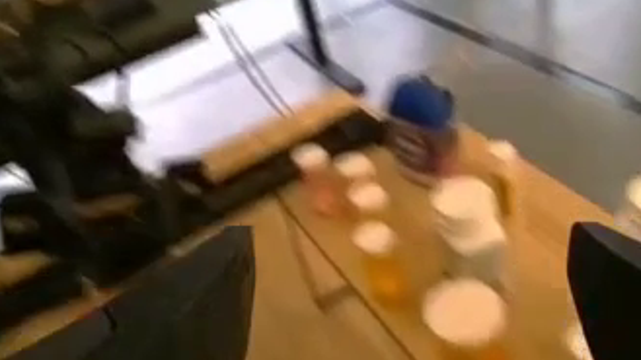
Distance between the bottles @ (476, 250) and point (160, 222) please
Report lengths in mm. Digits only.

342

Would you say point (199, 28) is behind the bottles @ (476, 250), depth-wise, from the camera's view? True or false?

true

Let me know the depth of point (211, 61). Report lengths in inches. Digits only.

131.2

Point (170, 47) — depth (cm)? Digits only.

110.5

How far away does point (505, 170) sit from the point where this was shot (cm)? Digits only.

46.3

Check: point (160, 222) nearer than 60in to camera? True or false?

true

